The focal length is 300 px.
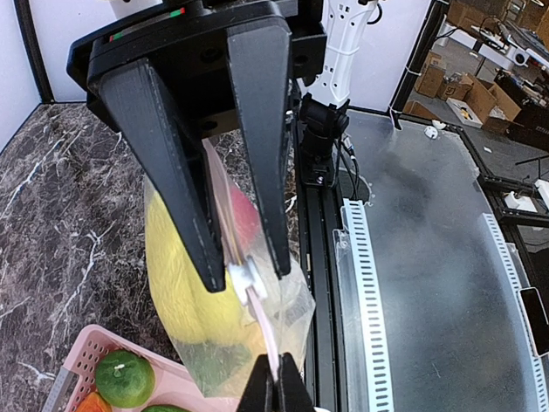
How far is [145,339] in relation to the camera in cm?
35.0

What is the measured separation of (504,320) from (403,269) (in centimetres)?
25.3

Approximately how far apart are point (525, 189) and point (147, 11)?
96.7 cm

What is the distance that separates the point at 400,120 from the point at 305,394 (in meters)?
0.83

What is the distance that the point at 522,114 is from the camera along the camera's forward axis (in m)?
2.33

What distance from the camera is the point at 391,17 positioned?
562mm

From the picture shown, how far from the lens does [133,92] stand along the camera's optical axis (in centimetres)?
8.2

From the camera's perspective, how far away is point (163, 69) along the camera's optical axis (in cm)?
9.2

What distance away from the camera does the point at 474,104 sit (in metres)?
2.63

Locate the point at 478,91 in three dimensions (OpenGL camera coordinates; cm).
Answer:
(220.4, 123.1, -254.8)

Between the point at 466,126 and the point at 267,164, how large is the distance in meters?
3.16

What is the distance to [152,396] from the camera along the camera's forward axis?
29.9 cm

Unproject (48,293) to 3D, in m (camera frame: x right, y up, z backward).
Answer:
(-0.346, -0.135, -0.355)

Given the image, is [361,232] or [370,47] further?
[370,47]

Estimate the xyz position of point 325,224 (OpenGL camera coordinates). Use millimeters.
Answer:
(87, -32, -512)

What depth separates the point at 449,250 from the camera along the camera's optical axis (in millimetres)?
514

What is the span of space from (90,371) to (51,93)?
80.4 centimetres

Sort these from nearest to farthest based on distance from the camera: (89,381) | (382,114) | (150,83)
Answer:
(150,83)
(89,381)
(382,114)

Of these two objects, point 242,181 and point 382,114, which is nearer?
point 242,181

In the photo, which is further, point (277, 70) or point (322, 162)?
point (322, 162)

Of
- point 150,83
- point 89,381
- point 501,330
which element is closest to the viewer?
point 150,83

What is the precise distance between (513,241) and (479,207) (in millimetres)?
125

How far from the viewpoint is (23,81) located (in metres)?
0.56
